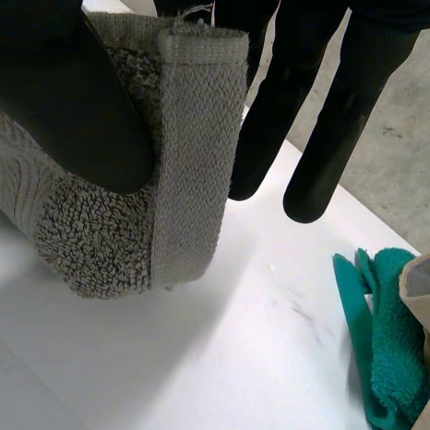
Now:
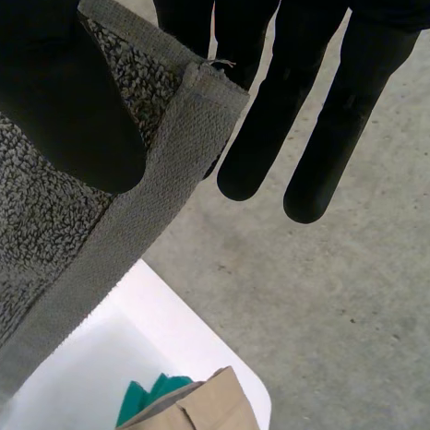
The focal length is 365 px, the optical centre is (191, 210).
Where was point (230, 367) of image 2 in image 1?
out of view
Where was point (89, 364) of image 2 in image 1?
[281, 231]
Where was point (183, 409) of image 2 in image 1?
out of view
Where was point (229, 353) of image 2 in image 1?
[397, 238]
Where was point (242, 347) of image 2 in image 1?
[412, 230]
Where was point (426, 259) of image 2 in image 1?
out of view
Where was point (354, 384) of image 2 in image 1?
out of view
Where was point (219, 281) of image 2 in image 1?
[384, 149]
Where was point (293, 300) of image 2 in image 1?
out of view
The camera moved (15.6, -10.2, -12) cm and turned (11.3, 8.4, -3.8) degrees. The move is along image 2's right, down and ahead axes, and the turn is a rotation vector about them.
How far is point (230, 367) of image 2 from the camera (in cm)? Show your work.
Same point in image 1: out of view, so can't triangulate
Depth by eye ≈ 40.4 cm
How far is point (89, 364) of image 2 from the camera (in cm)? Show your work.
Same point in image 1: (281, 231)
Lens distortion: small
With the camera's turn undone = (281, 231) rotated by (-11.3, -8.4, 3.8) degrees = (224, 308)
Parallax in x = 224 - 89 = 135 px
Pixels from centre = 224 - 191 = 33 px
Depth = (focal length · move right - pixels from centre · move ahead) / parallax = (365 · 15.6 - 33 · (-12)) / 135 = (5694 - (-396)) / 135 = 6090 / 135 = 45.1 cm
